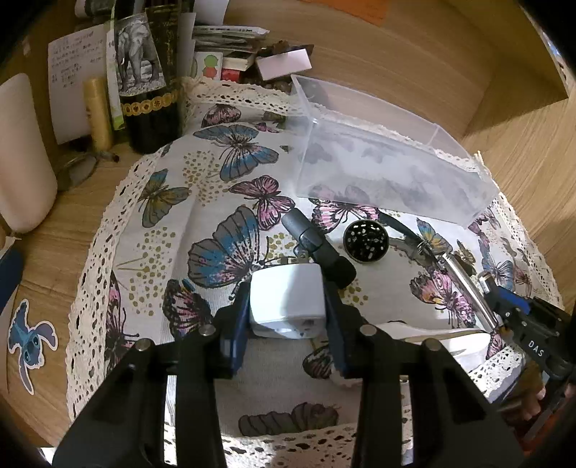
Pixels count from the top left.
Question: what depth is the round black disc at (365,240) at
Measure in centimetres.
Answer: 16

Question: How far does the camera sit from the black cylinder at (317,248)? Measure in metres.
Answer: 0.14

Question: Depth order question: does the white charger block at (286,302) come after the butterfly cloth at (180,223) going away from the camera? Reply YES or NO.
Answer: NO

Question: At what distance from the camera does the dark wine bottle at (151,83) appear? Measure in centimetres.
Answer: 14

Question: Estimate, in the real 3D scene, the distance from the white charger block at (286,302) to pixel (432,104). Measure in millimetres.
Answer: 504

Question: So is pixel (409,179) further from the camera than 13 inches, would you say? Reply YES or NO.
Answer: NO

